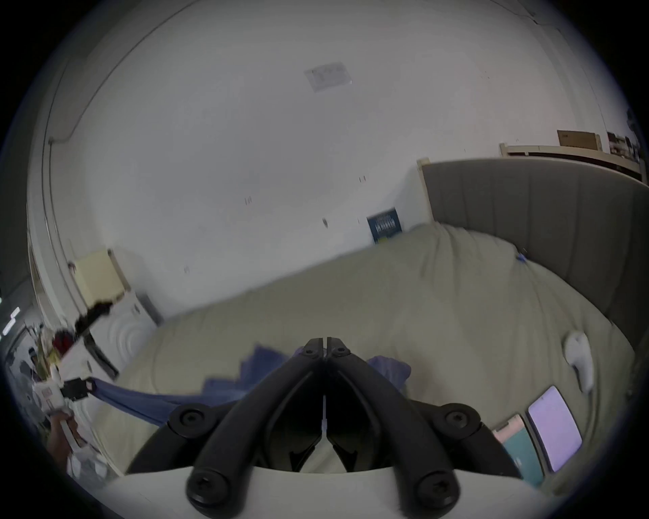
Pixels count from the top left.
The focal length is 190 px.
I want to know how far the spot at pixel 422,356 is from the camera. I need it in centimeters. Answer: 31.8 cm
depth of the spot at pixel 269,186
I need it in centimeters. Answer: 95.5 cm
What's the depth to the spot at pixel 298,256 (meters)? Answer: 1.101 m
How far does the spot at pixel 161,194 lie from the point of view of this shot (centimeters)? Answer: 89.0 cm
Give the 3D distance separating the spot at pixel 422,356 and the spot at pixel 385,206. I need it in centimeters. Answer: 87.8 cm
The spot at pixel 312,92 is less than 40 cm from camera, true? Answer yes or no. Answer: No
